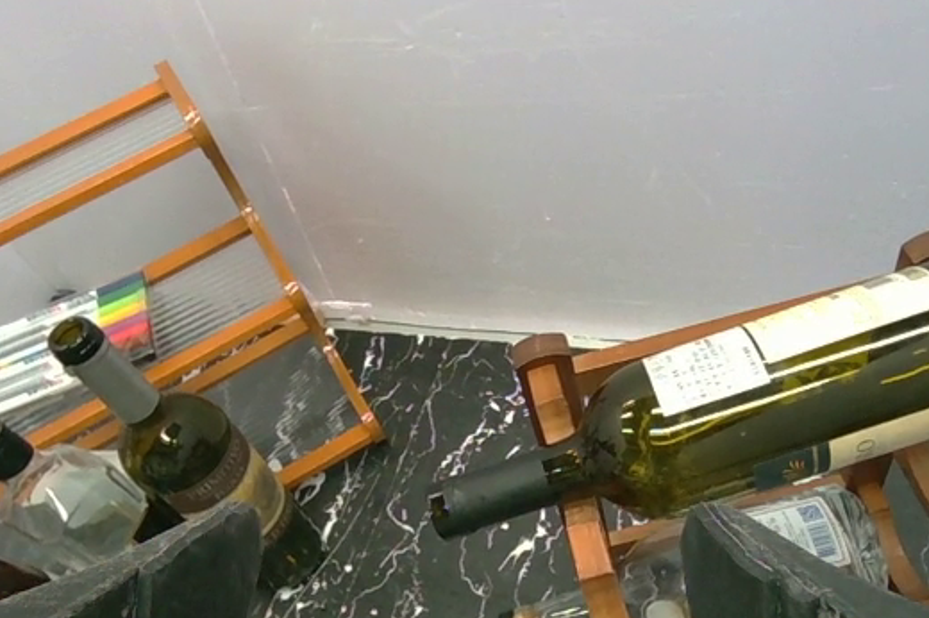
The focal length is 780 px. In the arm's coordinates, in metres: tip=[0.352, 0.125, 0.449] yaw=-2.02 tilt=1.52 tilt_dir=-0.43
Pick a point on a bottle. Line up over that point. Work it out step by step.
Bottle: pixel (924, 349)
Where the gripper would land: below the picture
Offset right in the picture ~ 0.150 m
Offset up in the picture ~ 0.135 m
Picture right, in the arm's axes = (cos(yaw), sin(yaw)) = (cos(-2.02), sin(-2.02)) = (-0.434, -0.901)
Picture up, in the arm's axes = (-sin(yaw), cos(yaw)) = (0.901, -0.434)
Move = offset right * picture right + offset up * picture up = 0.150 * (-0.434, -0.901) + 0.135 * (0.901, -0.434) = (0.057, -0.194) m
Target = tip + move = (0.352, 0.125) + (0.057, -0.194) = (0.409, -0.069) m
Length of the move = sqrt(0.057**2 + (-0.194)**2) = 0.202 m
Lined up before moving (within 0.02 m)? 0.202 >= 0.02, so no
